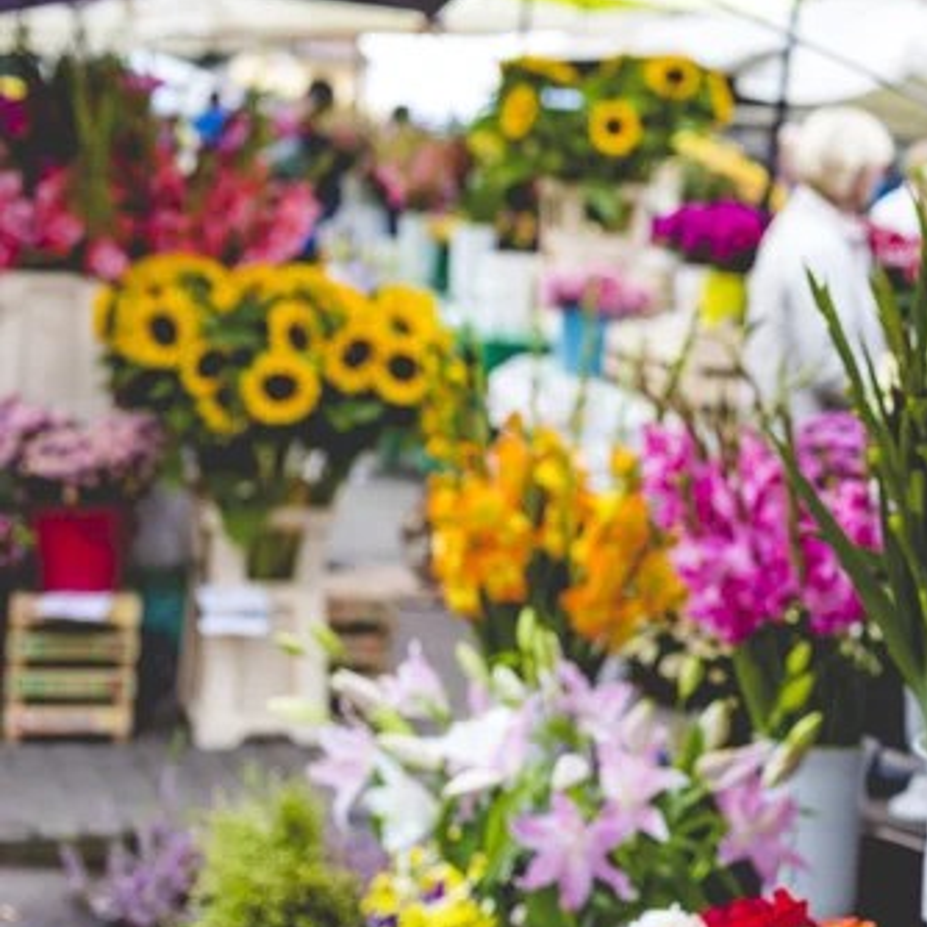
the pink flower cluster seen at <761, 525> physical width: 0.34 meters.
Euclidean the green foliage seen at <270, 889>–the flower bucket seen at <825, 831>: 0.78 meters.
